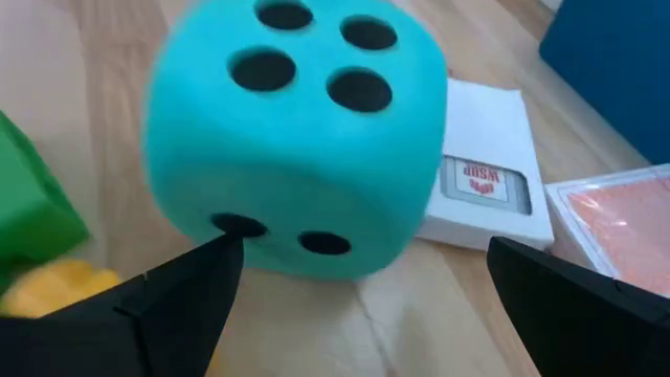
I'd like to know the distance between the surface at 518,170 and the surface at 629,251.
[1] 35 millimetres
[2] 21 millimetres
[3] 13 millimetres
[4] 57 millimetres
Answer:
[4]
Range to the surface at 294,112?
[1] 78 millimetres
[2] 38 millimetres
[3] 18 millimetres
[4] 9 millimetres
Answer:
[1]
Tell me how far into the scene the surface at 505,225 sits, measured from the camera.
[1] 144 millimetres
[2] 276 millimetres
Answer:
[1]
Can you estimate how far the surface at 613,260 is from the surface at 505,225?
[1] 5 millimetres
[2] 24 millimetres
[3] 11 millimetres
[4] 50 millimetres
Answer:
[4]
how far is it the surface at 98,143 to the surface at 294,112
[1] 187 millimetres
[2] 131 millimetres
[3] 65 millimetres
[4] 92 millimetres
Answer:
[2]
Does the surface at 518,170 lie beyond 90 millimetres of the camera?
[1] Yes
[2] No
Answer:
[1]
How far away does the surface at 98,143 sit from the point where this was shot?
[1] 515 millimetres
[2] 287 millimetres
[3] 160 millimetres
[4] 926 millimetres
Answer:
[3]
camera to the surface at 613,260 distance pls
[1] 145 millimetres
[2] 83 millimetres
Answer:
[1]
